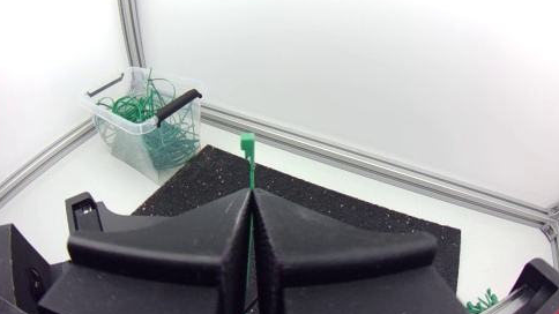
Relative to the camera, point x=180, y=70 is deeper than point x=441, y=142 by 8 inches.
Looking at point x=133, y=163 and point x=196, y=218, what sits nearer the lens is point x=196, y=218.
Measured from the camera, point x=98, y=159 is 22 inches away.
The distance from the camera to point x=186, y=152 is 22 inches.
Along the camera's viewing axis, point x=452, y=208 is 19 inches out.
